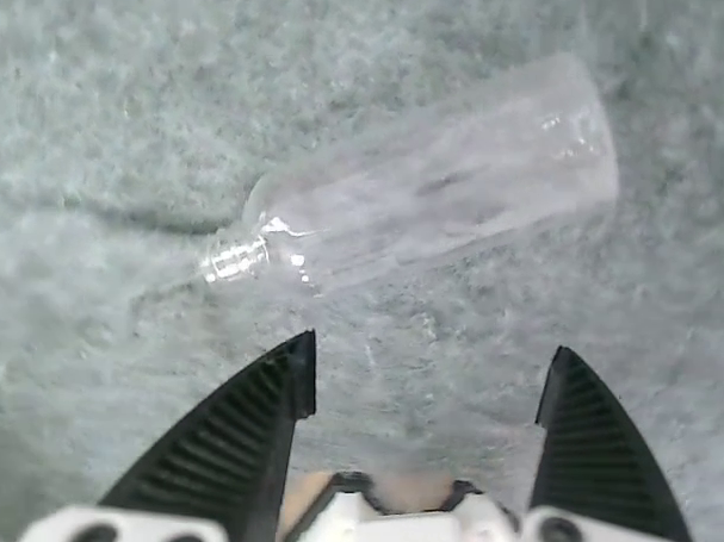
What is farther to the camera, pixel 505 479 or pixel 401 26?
pixel 505 479

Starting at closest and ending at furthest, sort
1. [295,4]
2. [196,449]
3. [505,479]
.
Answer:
[196,449] < [295,4] < [505,479]

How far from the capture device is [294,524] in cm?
24.4

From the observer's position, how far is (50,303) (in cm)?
19.4

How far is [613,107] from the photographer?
0.16m

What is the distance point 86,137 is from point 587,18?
149mm

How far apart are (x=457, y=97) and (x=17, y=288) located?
0.536ft

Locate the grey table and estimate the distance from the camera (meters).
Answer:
[88, 87], 0.159 meters

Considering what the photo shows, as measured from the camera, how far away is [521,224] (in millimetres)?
174

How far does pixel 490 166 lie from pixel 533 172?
1.4cm

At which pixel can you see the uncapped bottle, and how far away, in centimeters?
[439, 188], 16.9 centimeters

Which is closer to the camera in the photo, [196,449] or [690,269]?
[196,449]

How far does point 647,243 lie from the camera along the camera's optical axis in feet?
0.58

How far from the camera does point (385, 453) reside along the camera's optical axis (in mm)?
223

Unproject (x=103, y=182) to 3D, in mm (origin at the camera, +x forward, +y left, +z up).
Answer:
(172, 82, 28)

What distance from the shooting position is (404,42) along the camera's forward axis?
15.0 centimetres

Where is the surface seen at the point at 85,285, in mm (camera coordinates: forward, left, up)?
(190, 96, -5)

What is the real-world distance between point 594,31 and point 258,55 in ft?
0.31

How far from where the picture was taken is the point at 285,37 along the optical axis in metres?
0.15
